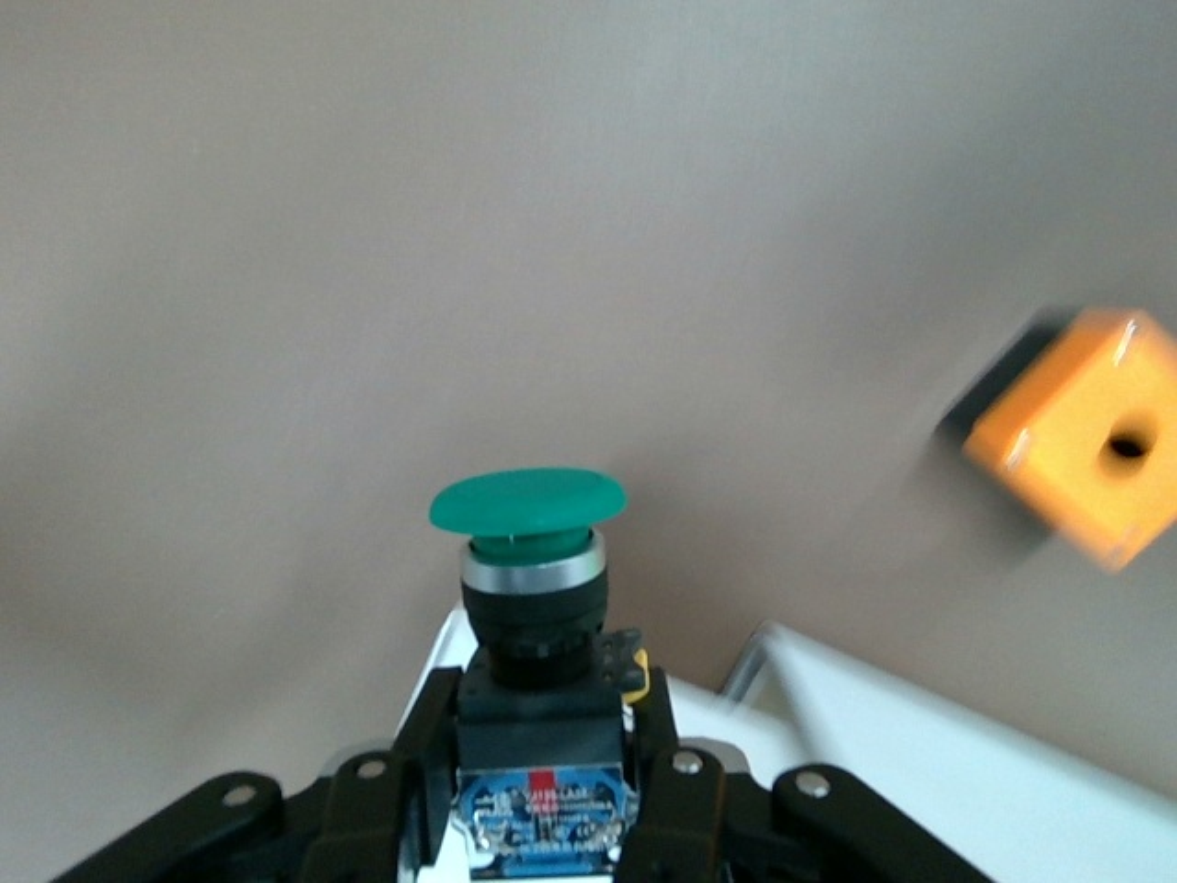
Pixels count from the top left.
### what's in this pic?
A black gripper is holding a green mushroom-style push button above a grey surface, with an orange-yellow box with a hole in it off to the right.

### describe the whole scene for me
Two black gripper fingers come in from the bottom edge and hold a push button assembly with a green mushroom head, a silver collar and a black body with a blue printed label. To the right, a slightly blurred orange-yellow box with a dark base and a round hole in its top is cut off by the frame edge. The background is a plain grey surface, with a white object at the lower right.

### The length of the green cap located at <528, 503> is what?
Around 1.4 in.

